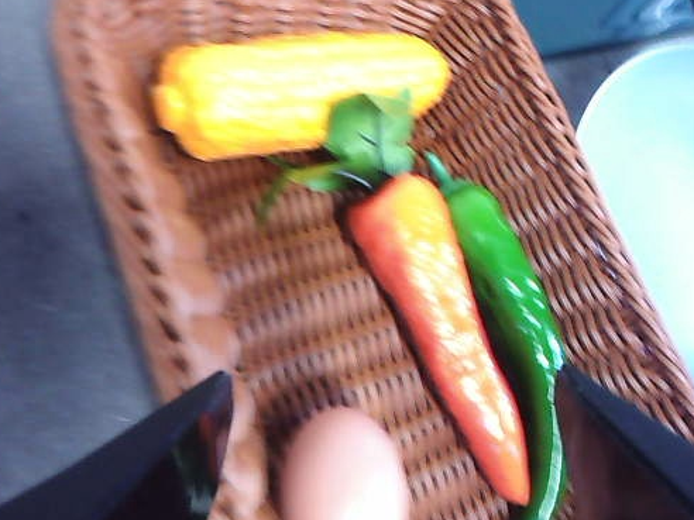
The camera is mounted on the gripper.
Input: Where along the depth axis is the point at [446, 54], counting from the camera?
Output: 12.3 in
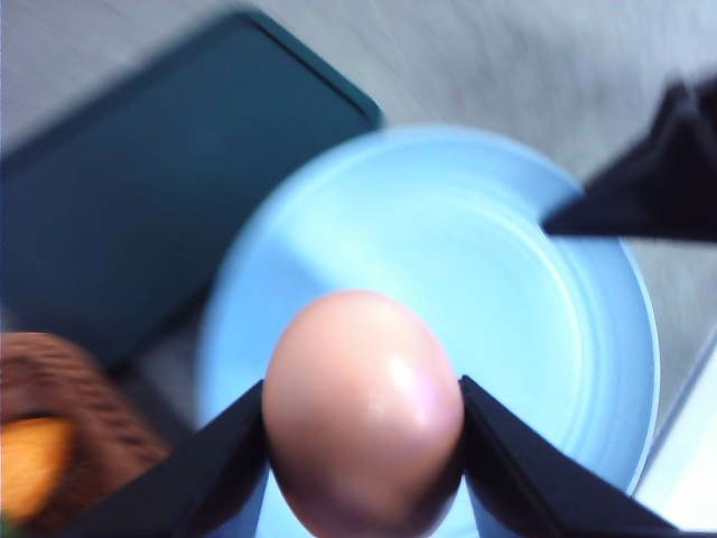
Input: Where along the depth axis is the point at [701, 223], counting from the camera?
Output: 8.0 in
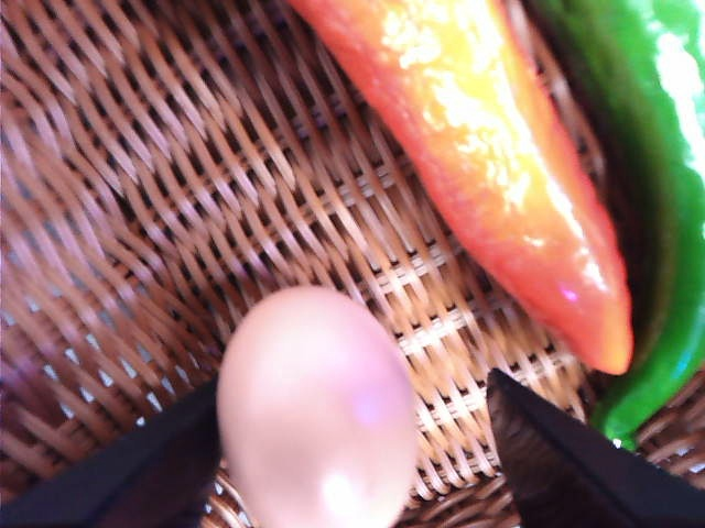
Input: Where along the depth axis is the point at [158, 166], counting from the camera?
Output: 4.8 in
